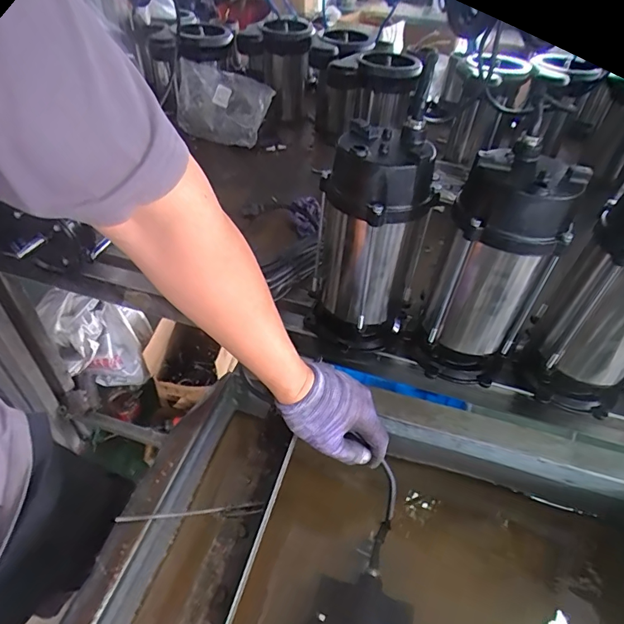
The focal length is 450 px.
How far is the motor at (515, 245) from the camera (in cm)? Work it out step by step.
Opposite edges: (539, 140), (426, 374)
Actual span ≈ 32.7 cm
Span in the image = sqrt((539 - 426)^2 + (374 - 140)^2) = 260 px
Depth = focal length * actual span / span in the image = 450 * 32.7 / 260 = 56.6 cm
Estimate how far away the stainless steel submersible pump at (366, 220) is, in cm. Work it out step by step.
Opposite edges: (424, 63), (401, 326)
Actual span ≈ 35.1 cm
Span in the image = sqrt((424 - 401)^2 + (326 - 63)^2) = 264 px
Depth = focal length * actual span / span in the image = 450 * 35.1 / 264 = 59.8 cm
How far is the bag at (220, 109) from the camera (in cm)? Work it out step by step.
Opposite edges: (179, 61), (274, 96)
Actual span ≈ 25.5 cm
Span in the image = sqrt((274 - 179)^2 + (96 - 61)^2) = 101 px
Depth = focal length * actual span / span in the image = 450 * 25.5 / 101 = 113.6 cm
